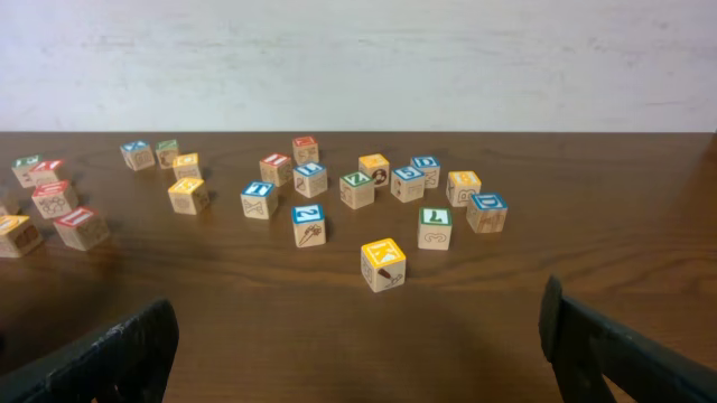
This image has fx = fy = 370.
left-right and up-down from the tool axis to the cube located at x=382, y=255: right: 1 in and down: 4 in
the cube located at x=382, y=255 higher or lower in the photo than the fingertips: higher
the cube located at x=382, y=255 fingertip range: 9 in
